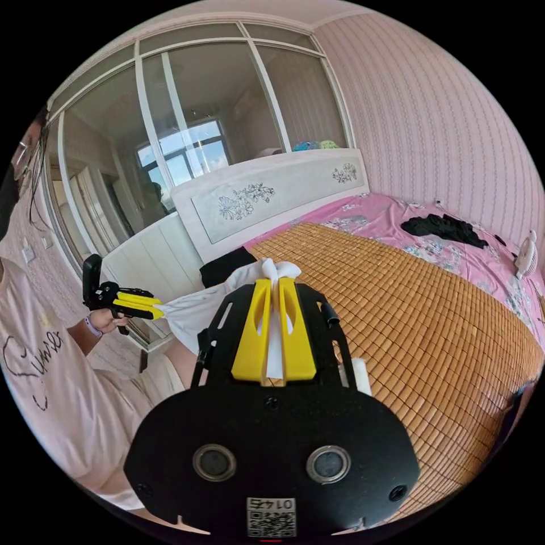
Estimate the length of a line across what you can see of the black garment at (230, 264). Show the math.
Real size ≈ 31.7 cm
Edge pixels: (201, 279), (251, 255)
Size in the image = √((251 - 201)² + (279 - 255)²) = 55 px
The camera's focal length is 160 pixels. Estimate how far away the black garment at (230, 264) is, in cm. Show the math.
Distance from the camera = focal length × real size / size in the image = 160 × 31.7 / 55 = 92.2 cm
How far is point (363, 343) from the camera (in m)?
0.393
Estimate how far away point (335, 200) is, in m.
1.366
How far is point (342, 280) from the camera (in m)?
0.615
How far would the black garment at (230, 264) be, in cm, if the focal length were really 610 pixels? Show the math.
Distance from the camera = focal length × real size / size in the image = 610 × 31.7 / 55 = 351.6 cm
